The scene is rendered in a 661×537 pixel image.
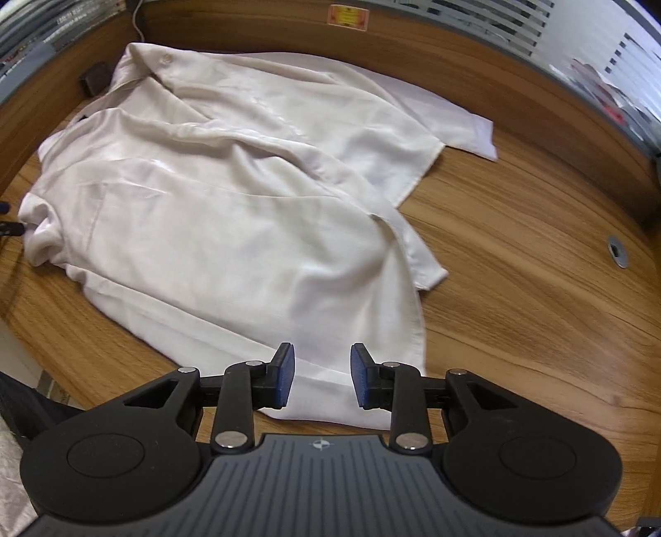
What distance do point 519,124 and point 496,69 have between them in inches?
3.86

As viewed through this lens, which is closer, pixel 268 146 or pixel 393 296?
pixel 393 296

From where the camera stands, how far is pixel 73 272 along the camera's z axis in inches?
9.46

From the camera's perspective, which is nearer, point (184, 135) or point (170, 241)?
point (170, 241)

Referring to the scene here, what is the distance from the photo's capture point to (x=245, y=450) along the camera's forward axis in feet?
0.166

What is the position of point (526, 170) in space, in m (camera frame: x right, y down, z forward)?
(0.285, -0.145, 0.338)

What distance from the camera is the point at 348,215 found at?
27.5cm

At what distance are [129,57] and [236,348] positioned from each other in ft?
1.652

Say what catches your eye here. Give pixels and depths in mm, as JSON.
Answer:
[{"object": "box", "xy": [95, 81], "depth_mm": 375}, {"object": "orange label", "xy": [348, 17], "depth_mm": 341}, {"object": "table", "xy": [516, 289], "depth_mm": 261}]

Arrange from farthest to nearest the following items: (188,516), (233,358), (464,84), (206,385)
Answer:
(464,84) > (233,358) > (206,385) > (188,516)

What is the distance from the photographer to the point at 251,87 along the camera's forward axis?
0.351m

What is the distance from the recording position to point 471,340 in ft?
0.786

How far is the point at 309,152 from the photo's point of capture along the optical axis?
1.004 ft

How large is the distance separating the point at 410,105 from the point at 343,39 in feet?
0.527

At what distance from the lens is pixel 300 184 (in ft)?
0.946

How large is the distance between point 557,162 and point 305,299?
449 mm

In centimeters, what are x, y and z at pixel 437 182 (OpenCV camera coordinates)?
(12.8, -10.1, 30.8)

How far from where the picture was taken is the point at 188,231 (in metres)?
0.265
